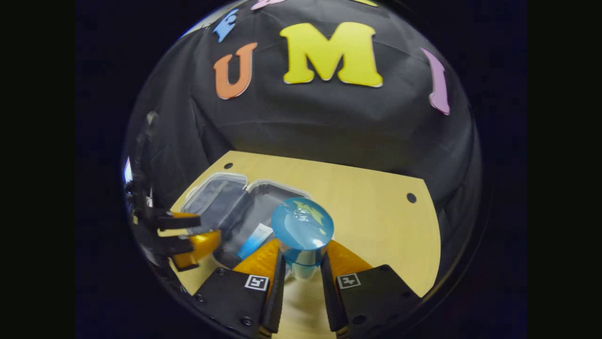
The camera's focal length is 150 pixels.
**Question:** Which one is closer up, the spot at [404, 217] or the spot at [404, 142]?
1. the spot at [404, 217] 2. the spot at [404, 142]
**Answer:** 1. the spot at [404, 217]

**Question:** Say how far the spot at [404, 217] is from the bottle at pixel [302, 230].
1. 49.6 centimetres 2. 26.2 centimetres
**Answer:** 1. 49.6 centimetres

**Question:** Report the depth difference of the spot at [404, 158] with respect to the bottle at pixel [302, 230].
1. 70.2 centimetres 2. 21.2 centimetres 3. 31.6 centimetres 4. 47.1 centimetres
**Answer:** 4. 47.1 centimetres

